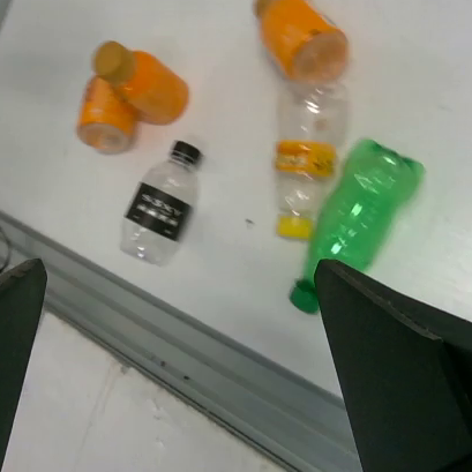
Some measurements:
As the camera sees it, on which side, left or right, is the orange bottle at (136, 74) free to be touched without a sideways swipe also catching the green bottle at (380, 178)?
left
With x increasing to the right across the image, is the x-coordinate of the green bottle at (380, 178) less than that of the black cap at (185, 151)?
no
Turning the photo upside down by flipping it top to bottom, on which side would the orange bottle at (136, 74) appear, left or right?
left
Scanning the photo from top to bottom, do you reach the orange bottle at (136, 74) after the black cap at (185, 151)?
no
Sorting by position in the frame with the lowest in the image listed first, which of the orange bottle at (136, 74) or the black cap at (185, 151) comes first?
the black cap
